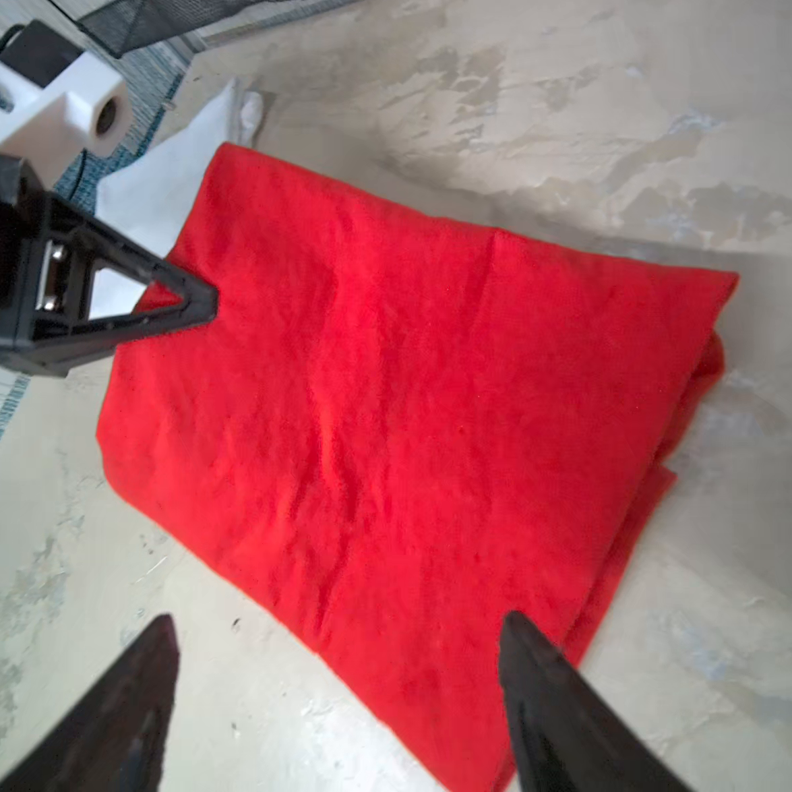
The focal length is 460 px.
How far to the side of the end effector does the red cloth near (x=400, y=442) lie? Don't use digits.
right thirty-three millimetres
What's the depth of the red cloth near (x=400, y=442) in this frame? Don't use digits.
two hundred nineteen millimetres
